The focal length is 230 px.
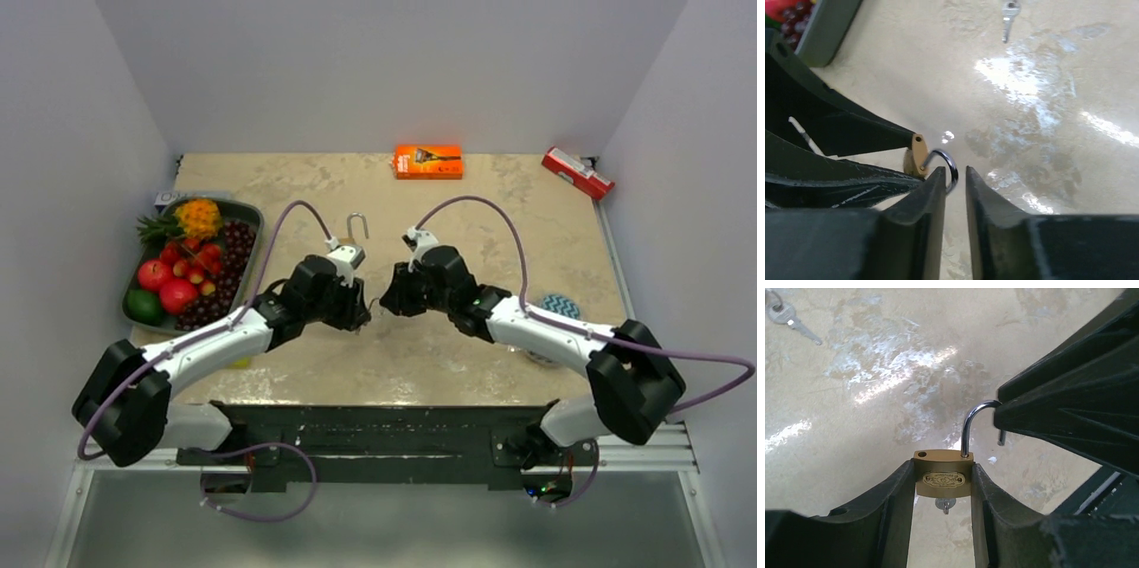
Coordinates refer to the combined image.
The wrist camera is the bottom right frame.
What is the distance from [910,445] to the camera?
0.228 metres

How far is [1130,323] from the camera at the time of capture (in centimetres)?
9.1

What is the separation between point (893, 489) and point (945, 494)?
0.057 meters

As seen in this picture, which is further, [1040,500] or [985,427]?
[1040,500]

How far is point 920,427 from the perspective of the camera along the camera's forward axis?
9.10 inches

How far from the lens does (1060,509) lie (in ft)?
0.975

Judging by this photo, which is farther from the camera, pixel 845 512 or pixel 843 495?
pixel 843 495

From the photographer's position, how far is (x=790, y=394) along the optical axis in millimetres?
192

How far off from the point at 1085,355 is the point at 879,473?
19.1 centimetres

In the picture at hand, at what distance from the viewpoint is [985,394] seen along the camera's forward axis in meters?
0.256

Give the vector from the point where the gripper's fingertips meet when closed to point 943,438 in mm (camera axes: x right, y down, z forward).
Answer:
(-5, -16, 92)

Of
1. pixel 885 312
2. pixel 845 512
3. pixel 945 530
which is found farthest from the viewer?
pixel 945 530

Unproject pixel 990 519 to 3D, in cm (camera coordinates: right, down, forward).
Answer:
(1.1, 2.7, 7.0)

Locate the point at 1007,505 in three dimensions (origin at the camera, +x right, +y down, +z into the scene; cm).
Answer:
(1.8, 2.7, 8.1)

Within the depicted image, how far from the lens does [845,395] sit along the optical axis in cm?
20.7

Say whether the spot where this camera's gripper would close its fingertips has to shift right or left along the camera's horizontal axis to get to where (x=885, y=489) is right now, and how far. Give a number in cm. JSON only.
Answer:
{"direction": "left", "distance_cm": 2.2}

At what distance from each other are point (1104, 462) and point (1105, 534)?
0.094 meters

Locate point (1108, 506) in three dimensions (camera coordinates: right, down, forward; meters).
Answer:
(0.218, 0.110, 0.321)

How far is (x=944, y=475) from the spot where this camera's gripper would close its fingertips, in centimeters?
0.8

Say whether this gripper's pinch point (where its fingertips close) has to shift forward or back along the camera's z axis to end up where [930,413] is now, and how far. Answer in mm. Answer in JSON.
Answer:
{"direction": "forward", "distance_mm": 86}

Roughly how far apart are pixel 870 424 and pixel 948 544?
15.1 centimetres

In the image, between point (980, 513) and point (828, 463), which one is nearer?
point (980, 513)

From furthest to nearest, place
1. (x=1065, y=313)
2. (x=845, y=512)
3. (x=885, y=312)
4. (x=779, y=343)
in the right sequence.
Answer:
(x=1065, y=313) > (x=885, y=312) > (x=779, y=343) > (x=845, y=512)

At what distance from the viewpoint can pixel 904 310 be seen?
0.223 meters

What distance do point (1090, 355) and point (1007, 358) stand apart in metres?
0.168

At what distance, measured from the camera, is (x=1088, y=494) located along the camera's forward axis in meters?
0.314

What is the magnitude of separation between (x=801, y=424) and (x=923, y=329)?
144mm
